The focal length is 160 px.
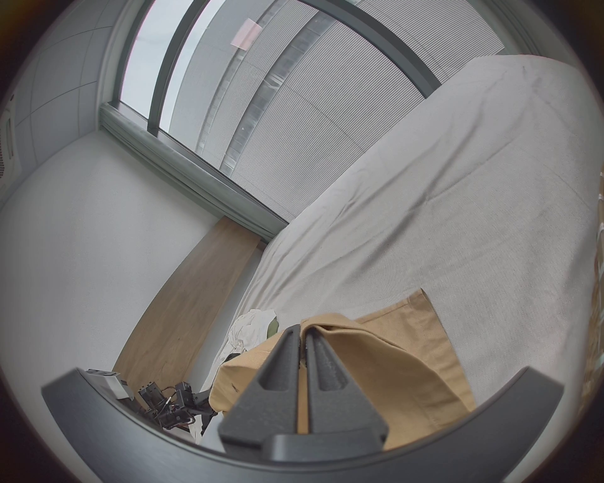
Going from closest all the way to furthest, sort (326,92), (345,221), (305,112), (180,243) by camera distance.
(345,221)
(326,92)
(305,112)
(180,243)

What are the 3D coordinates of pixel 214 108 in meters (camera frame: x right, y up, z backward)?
(-0.631, 0.969, -0.881)

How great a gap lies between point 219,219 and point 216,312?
82.1cm

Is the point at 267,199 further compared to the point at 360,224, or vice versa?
the point at 267,199

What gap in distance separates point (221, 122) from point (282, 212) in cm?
84.9

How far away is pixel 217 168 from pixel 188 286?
0.967m

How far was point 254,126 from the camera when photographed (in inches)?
37.19

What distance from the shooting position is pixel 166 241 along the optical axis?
3.267ft

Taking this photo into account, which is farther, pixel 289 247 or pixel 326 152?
pixel 326 152

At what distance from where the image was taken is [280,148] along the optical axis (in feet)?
3.337

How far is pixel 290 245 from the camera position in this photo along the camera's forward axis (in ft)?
2.811

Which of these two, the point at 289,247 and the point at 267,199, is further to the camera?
the point at 267,199

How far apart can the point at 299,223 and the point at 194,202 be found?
1.052 m

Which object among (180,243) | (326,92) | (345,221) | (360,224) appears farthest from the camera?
(180,243)

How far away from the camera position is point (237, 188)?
1.250 metres

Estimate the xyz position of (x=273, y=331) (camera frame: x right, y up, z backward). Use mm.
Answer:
(-82, -261, -439)

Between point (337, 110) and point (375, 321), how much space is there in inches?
41.89

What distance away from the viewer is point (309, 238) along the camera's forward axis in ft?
2.219

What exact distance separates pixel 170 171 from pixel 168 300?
1021 mm

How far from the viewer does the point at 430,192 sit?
25.8 cm

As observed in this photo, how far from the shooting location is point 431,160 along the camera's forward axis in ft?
0.971

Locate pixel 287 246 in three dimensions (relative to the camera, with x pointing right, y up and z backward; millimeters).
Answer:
(-81, -23, -907)

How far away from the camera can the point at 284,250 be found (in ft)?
2.954
